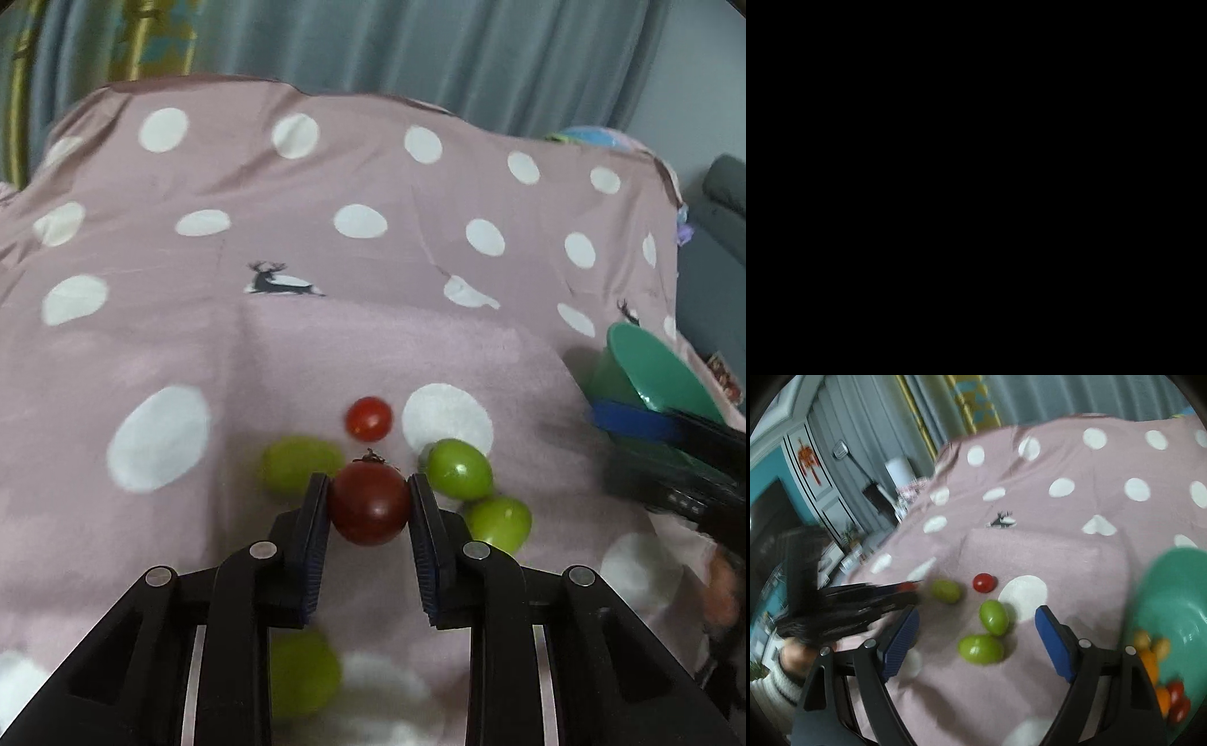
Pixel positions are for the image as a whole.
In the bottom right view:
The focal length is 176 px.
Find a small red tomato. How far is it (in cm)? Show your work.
Location: (985, 583)
Edge pixels: (985, 573), (985, 593)
Size in pixels = 593 - 573 = 20 px
Actual size ~ 2.9 cm
Depth = focal length * actual size / size in pixels = 176 * 2.9 / 20 = 25.5 cm
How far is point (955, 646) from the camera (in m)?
0.20
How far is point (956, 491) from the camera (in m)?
0.57
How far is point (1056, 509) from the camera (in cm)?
33.7
